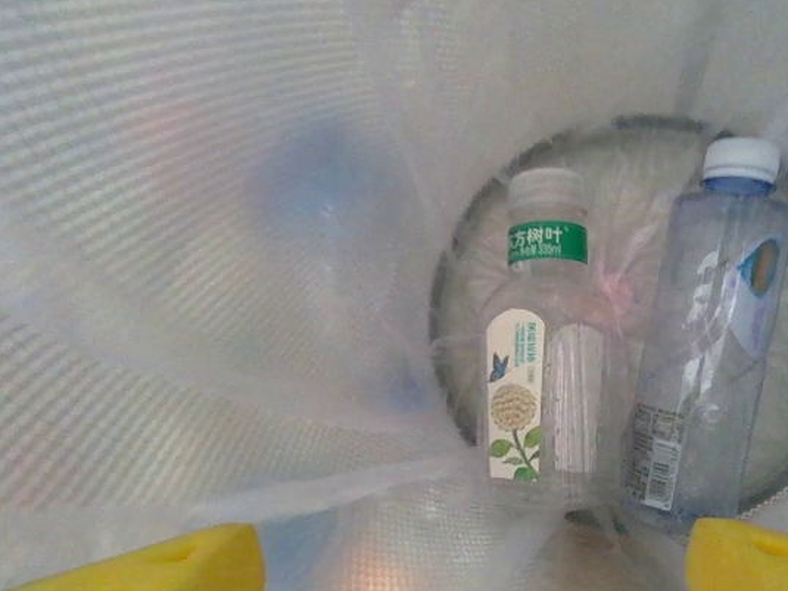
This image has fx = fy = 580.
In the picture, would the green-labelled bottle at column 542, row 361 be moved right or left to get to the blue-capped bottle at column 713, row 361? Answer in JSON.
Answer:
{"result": "right"}
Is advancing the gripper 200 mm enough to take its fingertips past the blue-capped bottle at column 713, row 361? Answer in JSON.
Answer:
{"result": true}
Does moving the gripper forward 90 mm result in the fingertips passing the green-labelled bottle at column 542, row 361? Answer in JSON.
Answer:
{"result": false}
